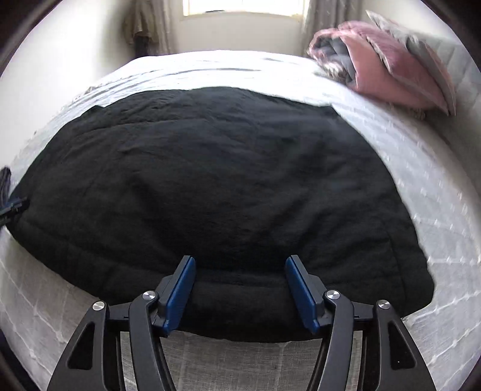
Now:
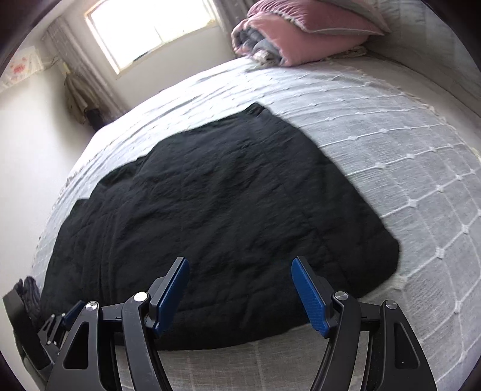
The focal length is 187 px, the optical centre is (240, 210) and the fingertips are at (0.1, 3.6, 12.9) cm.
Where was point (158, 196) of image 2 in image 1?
[221, 133]
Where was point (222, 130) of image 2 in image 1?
[296, 111]
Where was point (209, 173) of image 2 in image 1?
[287, 141]
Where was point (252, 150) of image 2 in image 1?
[333, 144]
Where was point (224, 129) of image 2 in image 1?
[298, 111]
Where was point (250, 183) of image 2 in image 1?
[330, 173]
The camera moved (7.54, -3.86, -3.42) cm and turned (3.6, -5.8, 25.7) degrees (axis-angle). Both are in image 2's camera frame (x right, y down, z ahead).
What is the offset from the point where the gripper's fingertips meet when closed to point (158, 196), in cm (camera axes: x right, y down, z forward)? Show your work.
Match in image 1: (221, 133)
Lens distortion: small
With the camera's turn undone = (221, 133) rotated by (-3.6, 5.8, -25.7) degrees = (212, 158)
Parallax in x = 212 - 158 = 54 px
Pixels from centre = 212 - 240 = -28 px
Depth = (focal length * move right - pixels from centre * move ahead) / parallax = (187 * 7.54 - (-28) * (-3.42)) / 54 = (1409.98 - 95.76) / 54 = 1314.22 / 54 = 24.3 cm
Right of the camera: about -11.5 cm
Down from the camera: about -1.9 cm
Offset = (right, down, depth) - fingertips = (-11.5, -1.9, 24.3) - (0.1, 3.6, 12.9) = (-11.6, -5.5, 11.4) cm
Would the fingertips close on that exact spot? no
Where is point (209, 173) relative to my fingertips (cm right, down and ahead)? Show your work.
Match in image 1: (287, 141)
Lens distortion: small
With the camera's turn undone = (287, 141) rotated by (-3.6, 5.8, -25.7) degrees = (273, 135)
Parallax in x = 273 - 209 = 64 px
Pixels from centre = 273 - 240 = 33 px
Depth = (focal length * move right - pixels from centre * move ahead) / parallax = (187 * 7.54 - 33 * (-3.42)) / 64 = (1409.98 - (-112.86)) / 64 = 1522.84 / 64 = 23.8 cm
Right of the camera = (x - centre x) * depth / focal length = (209 - 240) * 23.8 / 187 = -3.9 cm
Down from the camera = (y - centre y) * depth / focal length = (173 - 210) * 23.8 / 187 = -4.7 cm
Offset = (right, down, depth) - fingertips = (-3.9, -4.7, 23.8) - (0.1, 3.6, 12.9) = (-4.0, -8.3, 10.9) cm
Would the fingertips close on that exact spot? no
